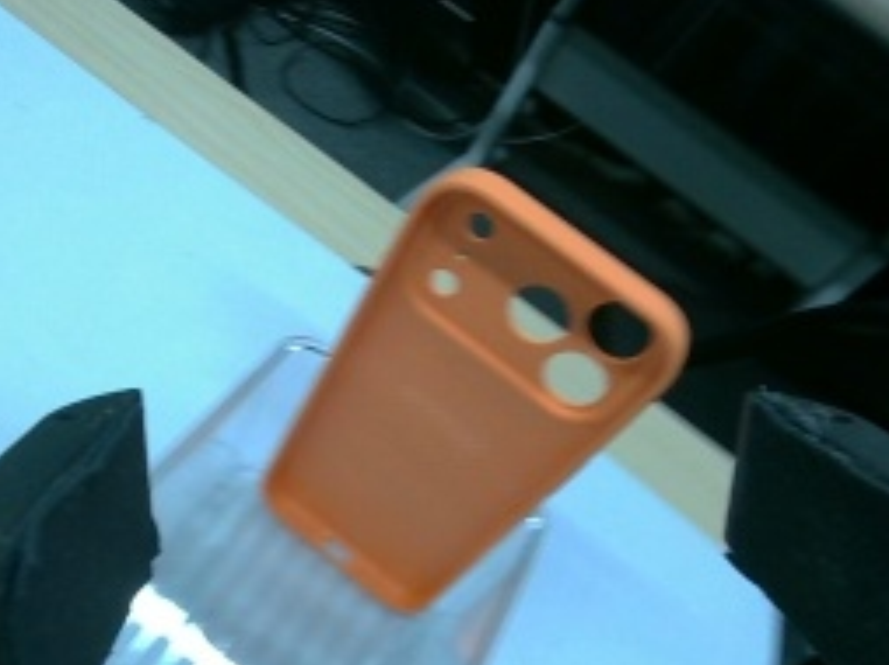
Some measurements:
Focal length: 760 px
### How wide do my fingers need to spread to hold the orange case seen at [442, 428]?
3 in

